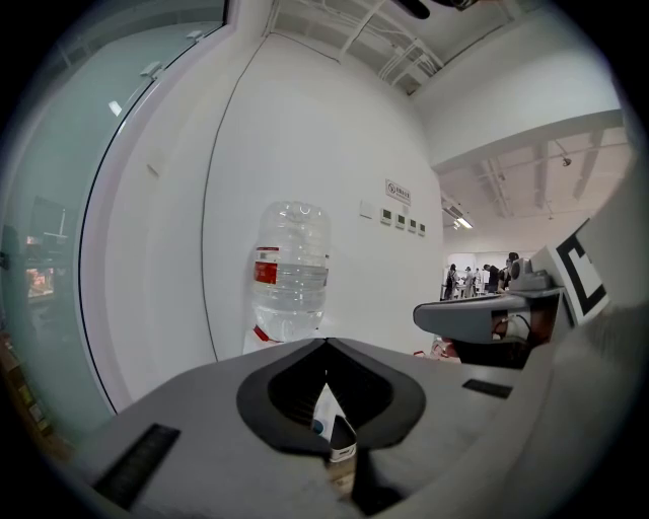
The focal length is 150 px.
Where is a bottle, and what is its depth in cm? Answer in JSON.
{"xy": [290, 270], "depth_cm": 42.3}
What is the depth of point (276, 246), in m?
0.423
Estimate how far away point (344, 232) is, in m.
0.790
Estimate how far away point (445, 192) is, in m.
3.454
